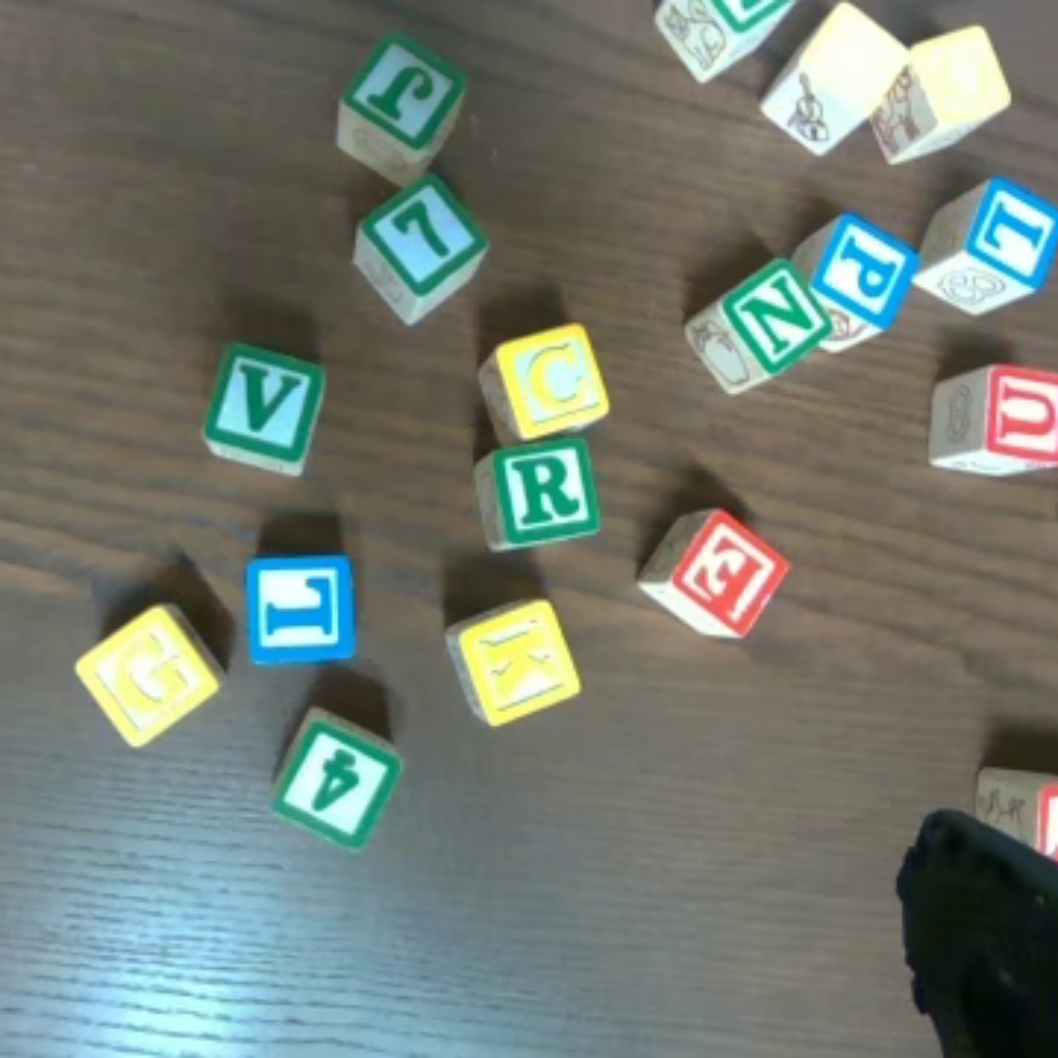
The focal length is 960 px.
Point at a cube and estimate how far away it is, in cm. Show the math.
Location: (415, 236)
Endpoints: (386, 206), (453, 291)
Size in the image = √((453 − 386)² + (291 − 206)²) = 108 px
Actual size ≈ 3.3 cm
Distance = focal length × actual size / size in the image = 960 × 3.3 / 108 = 29.3 cm
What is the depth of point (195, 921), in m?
0.296
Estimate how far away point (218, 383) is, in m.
0.280
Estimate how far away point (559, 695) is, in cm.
28.6
